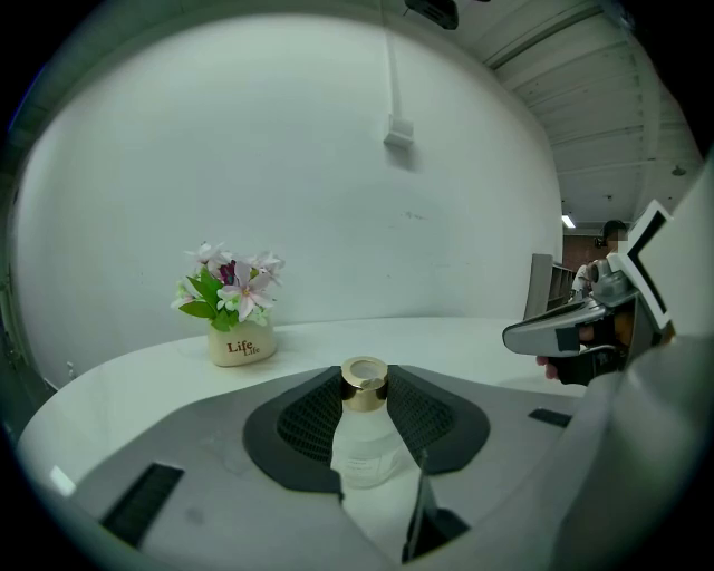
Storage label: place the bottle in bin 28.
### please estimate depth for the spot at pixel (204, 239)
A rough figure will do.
0.31 meters

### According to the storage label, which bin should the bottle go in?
Bin 28

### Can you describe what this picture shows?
A fisheye view shows a gripper holding a small bottle with a gold-coloured neck over a white table, with a pot of flowers against a pale wall and a person partly visible at the right.

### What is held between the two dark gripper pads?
A bottle with a gold neck

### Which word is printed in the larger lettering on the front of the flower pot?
Life

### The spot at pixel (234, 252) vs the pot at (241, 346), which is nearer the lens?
the pot at (241, 346)

